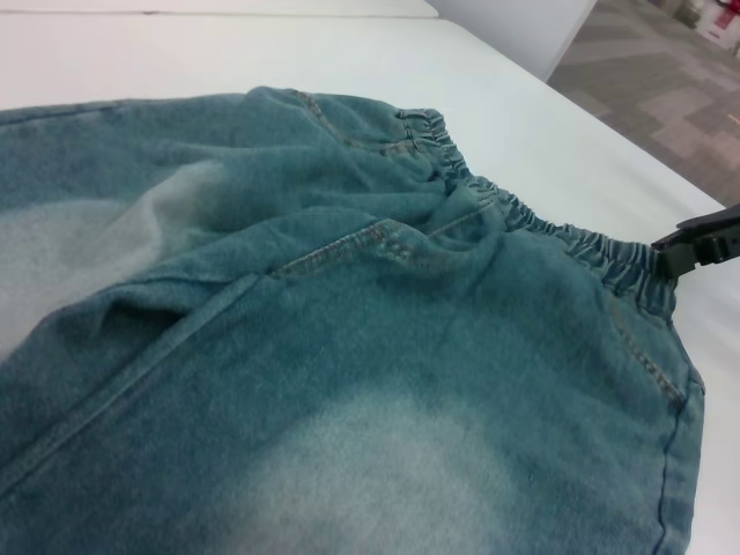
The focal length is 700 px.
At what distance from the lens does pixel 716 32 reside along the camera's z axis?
464.1cm

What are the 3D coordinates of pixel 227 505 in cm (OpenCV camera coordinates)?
(-4.4, 7.2, 22.8)

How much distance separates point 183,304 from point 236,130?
0.527 ft

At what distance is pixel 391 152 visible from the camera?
0.450 meters

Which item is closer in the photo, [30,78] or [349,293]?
[349,293]

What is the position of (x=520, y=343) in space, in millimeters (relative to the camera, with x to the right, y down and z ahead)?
(80, 31, 358)

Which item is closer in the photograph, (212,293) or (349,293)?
(212,293)

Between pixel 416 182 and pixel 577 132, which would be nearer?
pixel 416 182

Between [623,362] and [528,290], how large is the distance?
0.200ft

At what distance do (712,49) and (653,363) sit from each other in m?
5.205

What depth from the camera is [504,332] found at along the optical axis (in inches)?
14.14

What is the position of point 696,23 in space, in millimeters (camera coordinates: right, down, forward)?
(2210, -1718, 4715)

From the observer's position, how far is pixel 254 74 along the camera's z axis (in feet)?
1.658

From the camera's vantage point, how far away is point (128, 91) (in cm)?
41.4

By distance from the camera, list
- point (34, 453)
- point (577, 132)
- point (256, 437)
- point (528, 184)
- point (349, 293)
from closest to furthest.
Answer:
point (34, 453), point (256, 437), point (349, 293), point (528, 184), point (577, 132)

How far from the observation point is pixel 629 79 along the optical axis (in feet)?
10.892

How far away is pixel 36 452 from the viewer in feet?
0.672

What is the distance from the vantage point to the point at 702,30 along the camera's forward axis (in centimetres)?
469.8

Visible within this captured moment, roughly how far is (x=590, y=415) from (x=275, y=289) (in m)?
0.165

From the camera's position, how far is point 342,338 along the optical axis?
0.310 metres

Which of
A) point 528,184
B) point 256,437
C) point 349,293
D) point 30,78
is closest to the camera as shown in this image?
point 256,437

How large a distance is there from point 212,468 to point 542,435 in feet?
0.511

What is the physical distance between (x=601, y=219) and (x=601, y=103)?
8.155 feet
